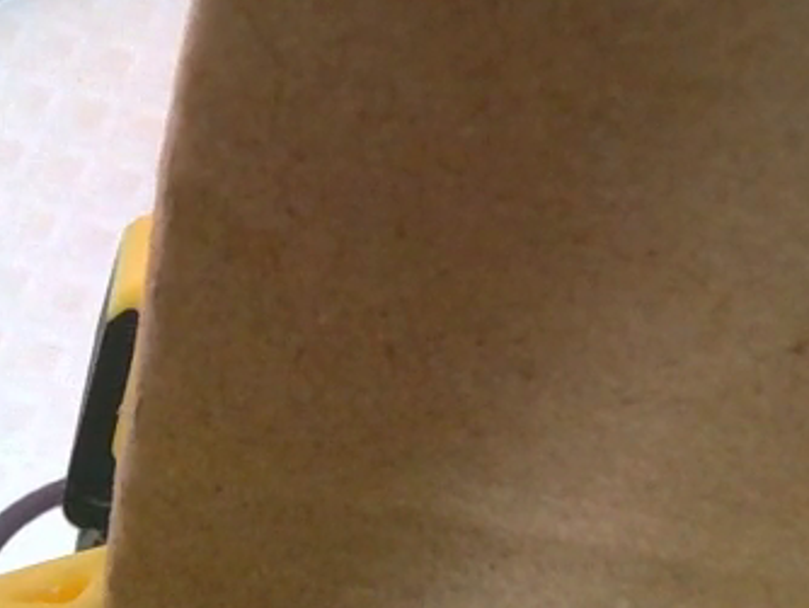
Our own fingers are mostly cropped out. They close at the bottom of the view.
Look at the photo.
### Hey, is the cardboard seen at (621,187) within 10 centimetres of your fingertips right now? (Y/N)
Y

